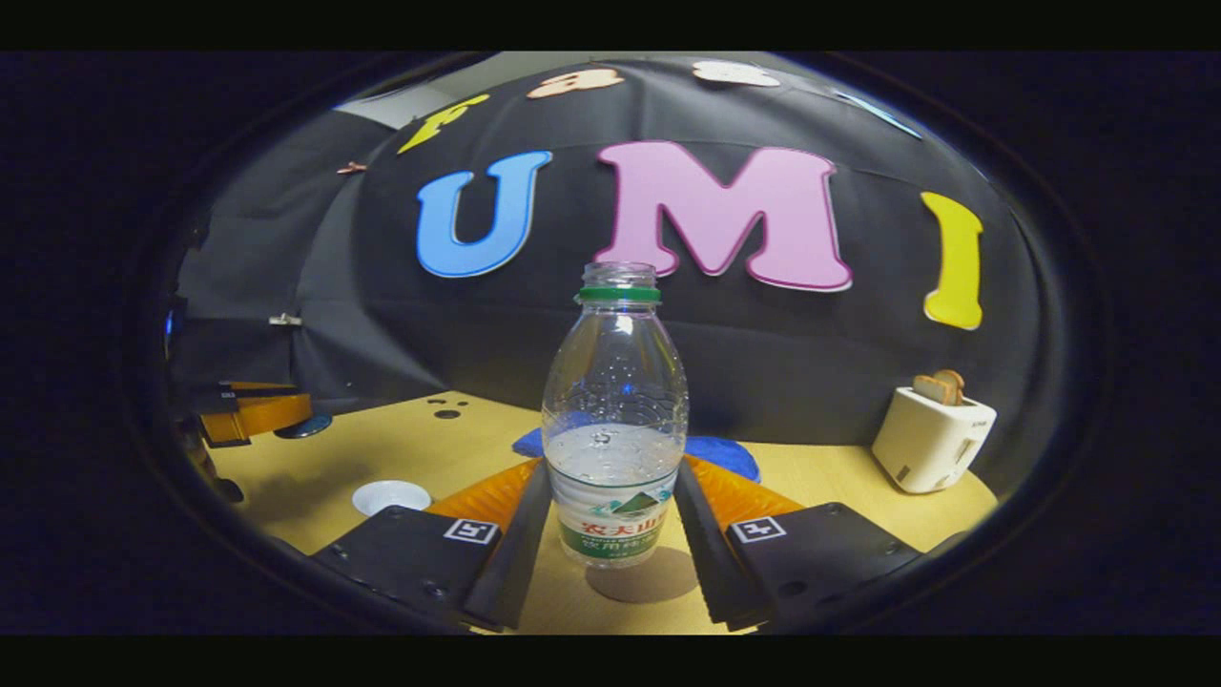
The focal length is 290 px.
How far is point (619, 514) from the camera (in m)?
0.111
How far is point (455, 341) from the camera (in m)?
0.583
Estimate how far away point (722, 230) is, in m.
0.349
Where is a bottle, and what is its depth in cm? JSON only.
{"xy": [616, 380], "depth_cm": 10.7}
